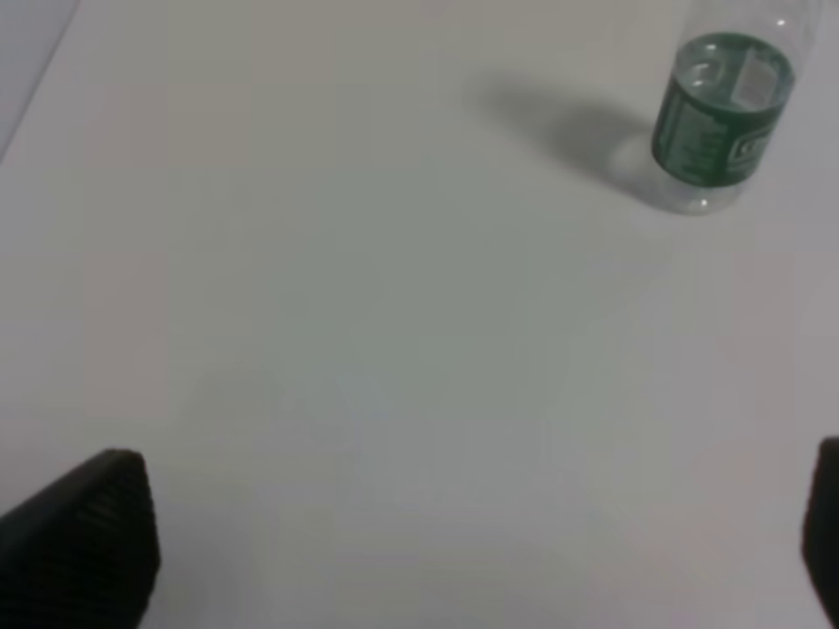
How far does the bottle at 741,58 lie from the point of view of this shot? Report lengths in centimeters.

37.7 centimeters.

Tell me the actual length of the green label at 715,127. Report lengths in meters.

About 0.081 meters.

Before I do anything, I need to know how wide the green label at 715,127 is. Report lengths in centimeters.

Approximately 5.5 centimeters.

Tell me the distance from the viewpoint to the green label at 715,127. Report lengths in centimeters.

The camera is 39.6 centimeters from the green label at 715,127.

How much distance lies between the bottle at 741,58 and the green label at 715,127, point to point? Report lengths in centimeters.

Around 3.4 centimeters.

